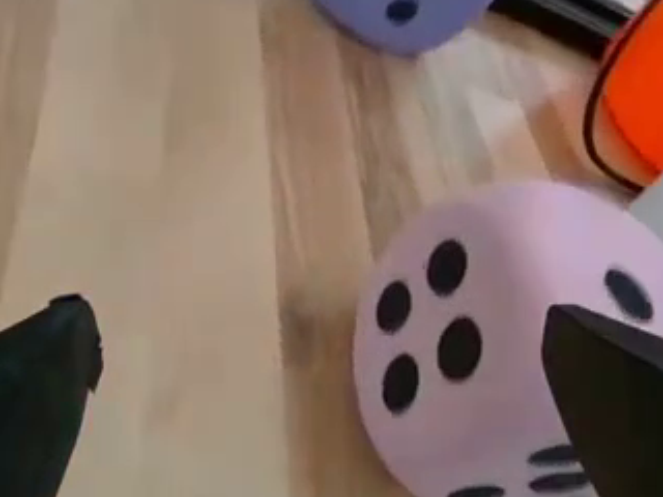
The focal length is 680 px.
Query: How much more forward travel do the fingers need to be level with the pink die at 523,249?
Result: Still 6.6 centimetres.
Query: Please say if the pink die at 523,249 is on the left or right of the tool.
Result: I'd say right.
